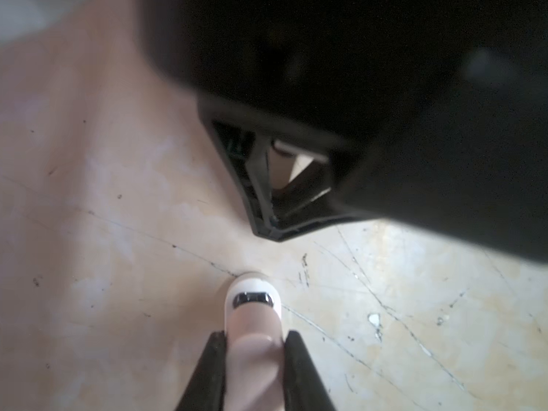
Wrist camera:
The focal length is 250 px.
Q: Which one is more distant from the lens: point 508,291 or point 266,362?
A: Point 508,291
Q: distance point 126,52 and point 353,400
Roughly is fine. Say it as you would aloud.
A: Twenty centimetres
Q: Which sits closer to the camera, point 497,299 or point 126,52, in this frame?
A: Point 126,52
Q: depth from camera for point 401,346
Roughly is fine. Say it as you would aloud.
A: Fourteen centimetres
